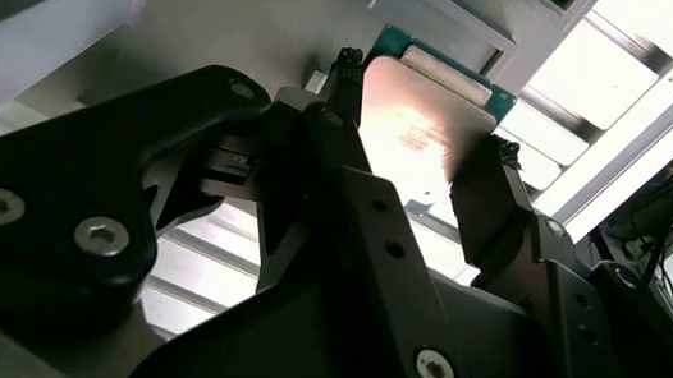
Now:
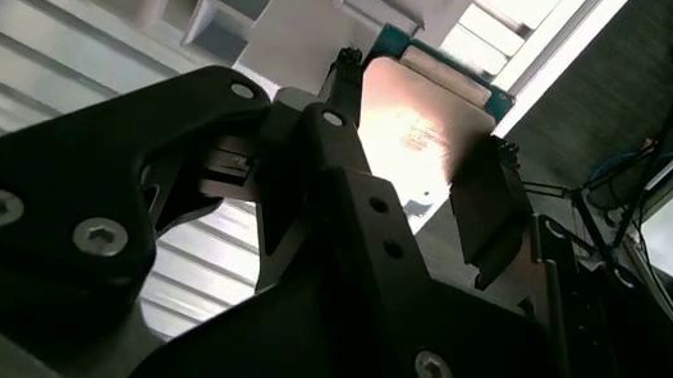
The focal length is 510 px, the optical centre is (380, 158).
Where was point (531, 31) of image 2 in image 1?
[600, 132]
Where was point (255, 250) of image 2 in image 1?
out of view
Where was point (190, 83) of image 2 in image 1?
on the gripper
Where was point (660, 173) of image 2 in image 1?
out of view
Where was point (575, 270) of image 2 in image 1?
on the gripper
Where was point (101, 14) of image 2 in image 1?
out of view
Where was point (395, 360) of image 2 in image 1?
on the gripper
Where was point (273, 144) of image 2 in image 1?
on the gripper
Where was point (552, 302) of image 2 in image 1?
on the gripper
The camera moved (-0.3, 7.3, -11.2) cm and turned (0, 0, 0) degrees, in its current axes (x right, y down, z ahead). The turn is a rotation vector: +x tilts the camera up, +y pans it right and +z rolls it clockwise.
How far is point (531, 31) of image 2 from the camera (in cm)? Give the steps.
In image 1: (600, 132)
Lens distortion: small
Corrected for the turn = (600, 132) rotated by (0, 0, 0) degrees = (600, 132)
Disparity in y = 132 - 31 = 101 px
Pixels from centre = 132 - 158 = -26 px
Depth = (focal length * move down - pixels from centre * move ahead) / disparity = (510 * 7.3 - (-26) * (-11.2)) / 101 = (3723 - 291.2) / 101 = 3431.8 / 101 = 34.0 cm
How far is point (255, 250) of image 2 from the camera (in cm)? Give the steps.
In image 1: out of view, so can't triangulate
Depth by eye: about 45.2 cm
